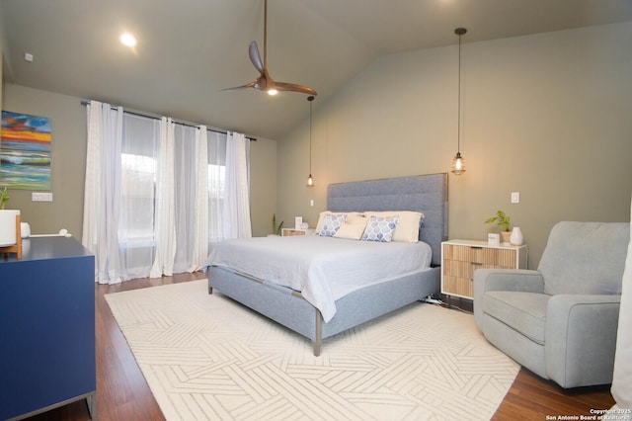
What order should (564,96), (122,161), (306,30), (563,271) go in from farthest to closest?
(122,161) → (306,30) → (564,96) → (563,271)

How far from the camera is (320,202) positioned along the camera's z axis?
221 inches

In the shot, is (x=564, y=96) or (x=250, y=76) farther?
(x=250, y=76)

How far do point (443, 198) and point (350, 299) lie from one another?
2149mm

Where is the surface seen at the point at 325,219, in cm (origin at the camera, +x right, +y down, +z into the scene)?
(14, 14, 446)

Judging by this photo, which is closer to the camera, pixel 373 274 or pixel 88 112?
pixel 373 274

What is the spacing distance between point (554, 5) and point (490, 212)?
2.14 meters

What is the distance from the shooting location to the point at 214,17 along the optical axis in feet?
10.9

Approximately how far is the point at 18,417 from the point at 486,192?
4322 millimetres

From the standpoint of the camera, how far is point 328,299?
7.54 feet

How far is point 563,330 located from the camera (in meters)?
1.74

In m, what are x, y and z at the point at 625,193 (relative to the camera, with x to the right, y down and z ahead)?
(2.96, -0.17, 2.77)

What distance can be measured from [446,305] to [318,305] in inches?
80.5

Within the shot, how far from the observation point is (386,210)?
4.36m

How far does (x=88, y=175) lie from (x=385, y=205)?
4.35m

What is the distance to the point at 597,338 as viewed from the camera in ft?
5.70

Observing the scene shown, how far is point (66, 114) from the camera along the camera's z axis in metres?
4.10

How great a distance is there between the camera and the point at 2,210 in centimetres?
134

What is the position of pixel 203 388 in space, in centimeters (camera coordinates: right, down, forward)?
(-71, 113, 183)

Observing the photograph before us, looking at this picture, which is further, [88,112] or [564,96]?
[88,112]

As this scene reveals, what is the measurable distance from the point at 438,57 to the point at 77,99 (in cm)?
515

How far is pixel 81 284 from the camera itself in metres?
1.45

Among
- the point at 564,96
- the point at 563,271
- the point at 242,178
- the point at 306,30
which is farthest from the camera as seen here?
the point at 242,178
